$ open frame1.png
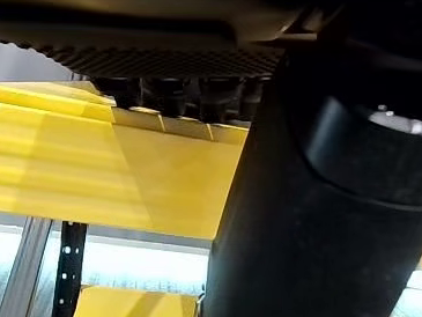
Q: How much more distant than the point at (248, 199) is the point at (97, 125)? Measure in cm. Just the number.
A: 7.5
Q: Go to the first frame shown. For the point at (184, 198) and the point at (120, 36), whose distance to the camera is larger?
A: point at (184, 198)
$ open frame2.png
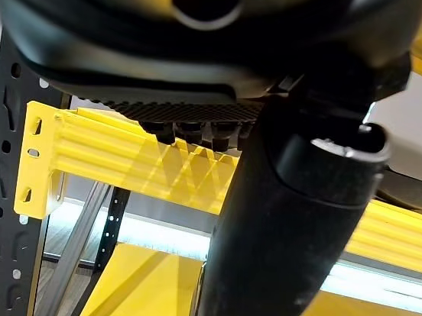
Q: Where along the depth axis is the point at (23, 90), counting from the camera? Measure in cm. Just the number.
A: 19.1
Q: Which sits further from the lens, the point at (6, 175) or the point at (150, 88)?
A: point at (6, 175)
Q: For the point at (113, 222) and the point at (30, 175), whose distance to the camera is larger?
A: point at (113, 222)
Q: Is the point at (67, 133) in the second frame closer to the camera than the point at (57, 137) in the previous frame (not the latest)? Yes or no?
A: No.
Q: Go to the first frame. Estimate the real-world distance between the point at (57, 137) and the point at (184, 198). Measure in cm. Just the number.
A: 6.3
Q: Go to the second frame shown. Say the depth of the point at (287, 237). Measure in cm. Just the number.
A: 6.1
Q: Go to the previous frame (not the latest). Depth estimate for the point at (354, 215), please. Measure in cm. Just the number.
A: 6.2
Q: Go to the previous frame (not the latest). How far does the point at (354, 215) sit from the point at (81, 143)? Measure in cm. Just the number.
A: 12.3
